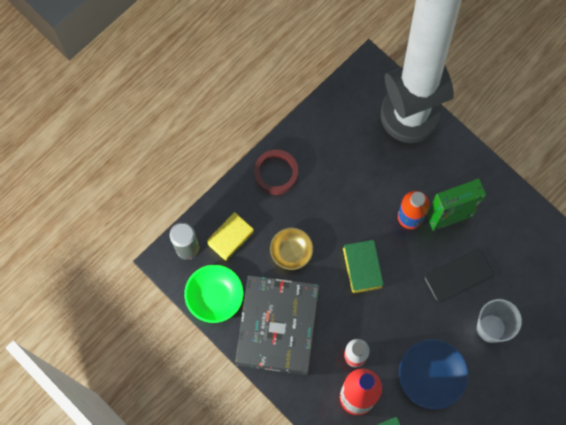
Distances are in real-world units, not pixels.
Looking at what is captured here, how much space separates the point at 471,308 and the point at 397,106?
47.6 centimetres

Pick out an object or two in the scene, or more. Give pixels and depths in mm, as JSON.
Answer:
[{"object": "bowl", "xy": [213, 293], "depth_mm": 2479}]

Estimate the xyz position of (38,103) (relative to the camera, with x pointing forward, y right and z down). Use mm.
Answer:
(3554, -779, -348)

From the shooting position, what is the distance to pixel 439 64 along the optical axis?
7.333 feet

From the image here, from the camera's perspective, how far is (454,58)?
3.586 meters

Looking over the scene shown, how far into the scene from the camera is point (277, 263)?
247.1 cm

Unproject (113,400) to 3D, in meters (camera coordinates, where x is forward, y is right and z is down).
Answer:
(3.308, -0.502, 0.557)

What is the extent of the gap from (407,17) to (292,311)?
5.000 feet

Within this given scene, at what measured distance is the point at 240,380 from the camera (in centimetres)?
332.1

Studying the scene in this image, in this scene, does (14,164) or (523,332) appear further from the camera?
(14,164)

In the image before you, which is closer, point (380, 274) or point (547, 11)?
point (380, 274)

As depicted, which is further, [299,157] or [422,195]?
[299,157]

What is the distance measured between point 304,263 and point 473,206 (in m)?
0.390

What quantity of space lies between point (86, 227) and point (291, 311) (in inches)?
47.90

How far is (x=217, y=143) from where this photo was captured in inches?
138.40

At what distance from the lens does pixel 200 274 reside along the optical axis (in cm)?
247.1

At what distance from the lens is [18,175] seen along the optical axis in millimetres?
3492

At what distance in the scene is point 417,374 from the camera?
243.0 centimetres
